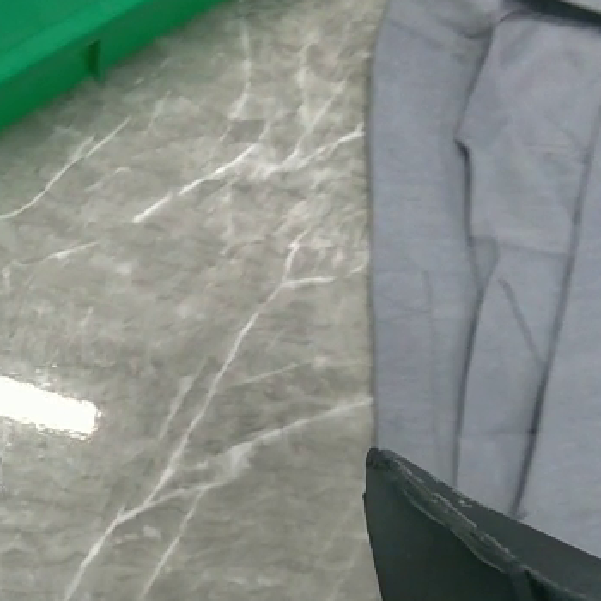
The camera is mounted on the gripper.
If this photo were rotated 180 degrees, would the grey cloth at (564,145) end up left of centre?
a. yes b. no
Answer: a
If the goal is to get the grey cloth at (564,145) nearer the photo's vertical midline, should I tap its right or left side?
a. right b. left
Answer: a
